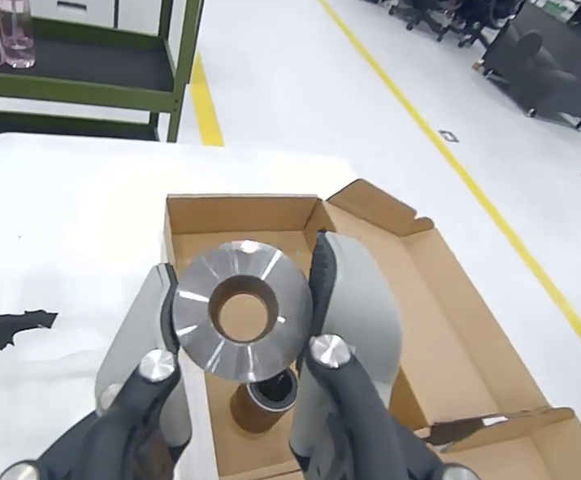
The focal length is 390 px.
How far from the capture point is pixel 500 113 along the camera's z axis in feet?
9.478

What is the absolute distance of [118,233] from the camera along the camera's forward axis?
0.484m

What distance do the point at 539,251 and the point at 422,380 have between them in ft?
5.748

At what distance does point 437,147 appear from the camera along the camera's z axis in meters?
2.225

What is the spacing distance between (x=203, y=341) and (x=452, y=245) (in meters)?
1.704

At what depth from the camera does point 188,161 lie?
24.00 inches

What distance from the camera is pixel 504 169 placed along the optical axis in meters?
2.290

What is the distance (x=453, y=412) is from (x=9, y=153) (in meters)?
0.652

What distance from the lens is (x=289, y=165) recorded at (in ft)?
2.228

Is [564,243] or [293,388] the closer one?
[293,388]

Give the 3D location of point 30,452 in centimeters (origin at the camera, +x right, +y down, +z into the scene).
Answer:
(-22.8, 18.6, 30.5)

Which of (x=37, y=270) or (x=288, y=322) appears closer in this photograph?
(x=288, y=322)

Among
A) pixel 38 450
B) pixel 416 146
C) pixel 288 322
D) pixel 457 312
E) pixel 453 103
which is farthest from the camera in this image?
pixel 453 103

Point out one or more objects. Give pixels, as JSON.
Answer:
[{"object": "round silver metal ring", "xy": [243, 319]}]

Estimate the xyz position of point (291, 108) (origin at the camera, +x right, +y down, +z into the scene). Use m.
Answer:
(-0.008, -0.674, 2.040)

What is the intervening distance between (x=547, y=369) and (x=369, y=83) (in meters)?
1.906

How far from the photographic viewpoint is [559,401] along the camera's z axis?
4.208ft

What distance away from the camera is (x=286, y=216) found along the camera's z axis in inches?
21.64
